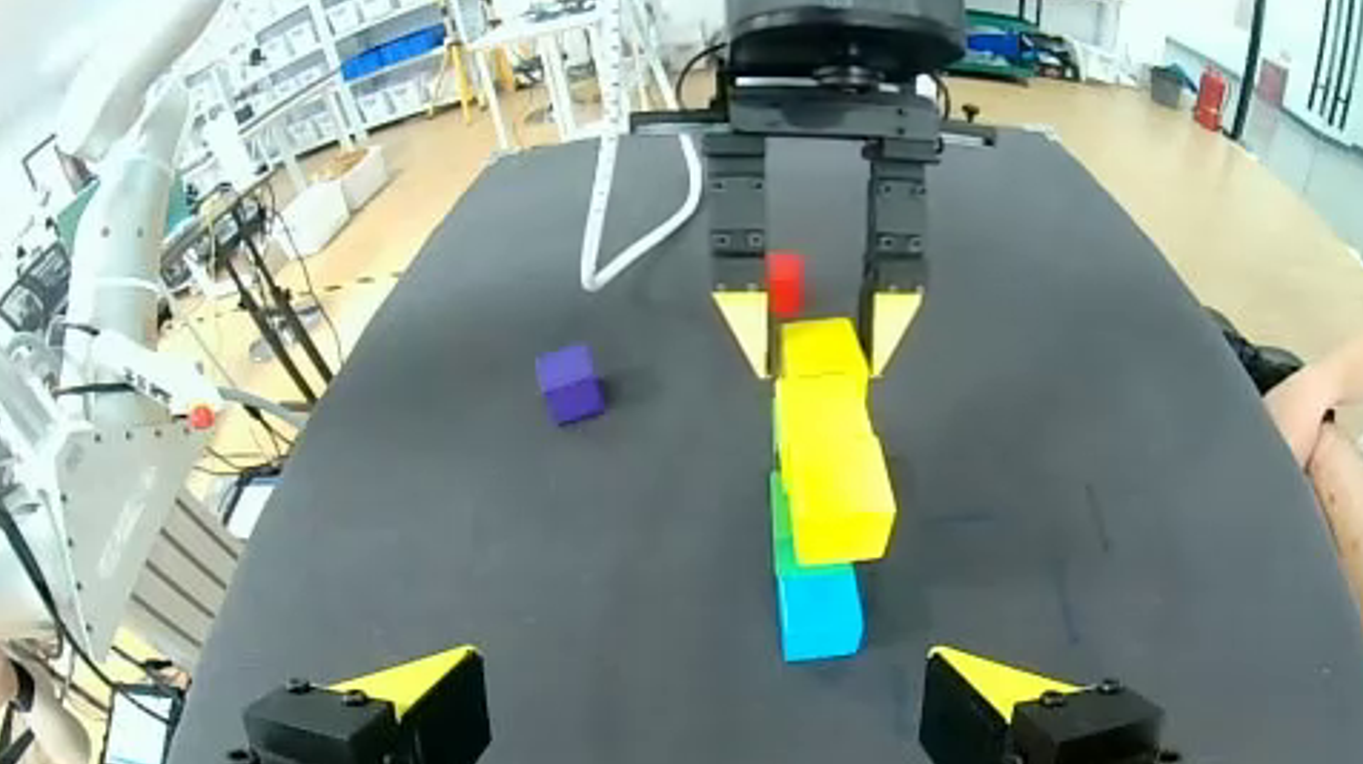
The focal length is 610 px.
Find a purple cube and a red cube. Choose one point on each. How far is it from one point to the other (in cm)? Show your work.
Purple cube: pixel (565, 373), depth ≈ 32.2 cm
Red cube: pixel (786, 293), depth ≈ 37.1 cm
Offset across the image ≈ 13.7 cm
Depth offset = 37.1 - 32.2 = 4.9 cm
Distance = √(offset across the image² + depth offset²) = √(13.7² + 4.9²) = 14.5 cm
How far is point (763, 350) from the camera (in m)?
0.231
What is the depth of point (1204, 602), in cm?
22.1
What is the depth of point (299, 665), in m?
0.243
